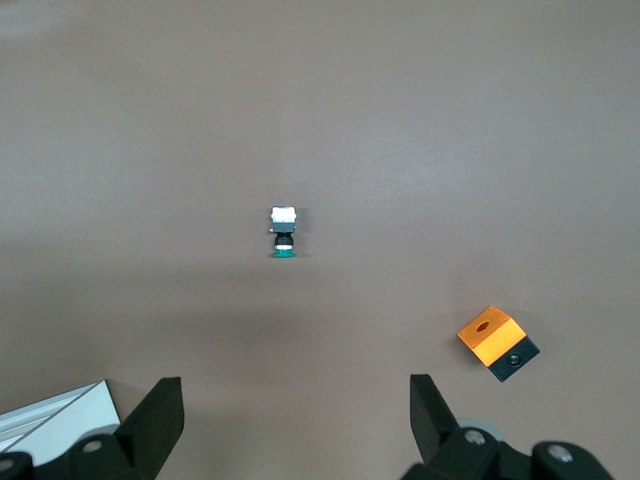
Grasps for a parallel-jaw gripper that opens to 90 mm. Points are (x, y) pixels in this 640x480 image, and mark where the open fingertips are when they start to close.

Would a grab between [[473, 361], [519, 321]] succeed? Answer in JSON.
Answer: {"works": true}

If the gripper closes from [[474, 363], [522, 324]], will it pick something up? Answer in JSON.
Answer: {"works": true}

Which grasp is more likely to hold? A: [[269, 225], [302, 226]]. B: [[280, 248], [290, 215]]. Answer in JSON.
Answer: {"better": "A", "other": "too_narrow"}

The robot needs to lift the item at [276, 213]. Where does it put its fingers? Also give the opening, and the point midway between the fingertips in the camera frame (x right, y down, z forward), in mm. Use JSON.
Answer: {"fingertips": [[268, 231], [303, 231]], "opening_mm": 54, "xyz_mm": [-57, -15, 604]}

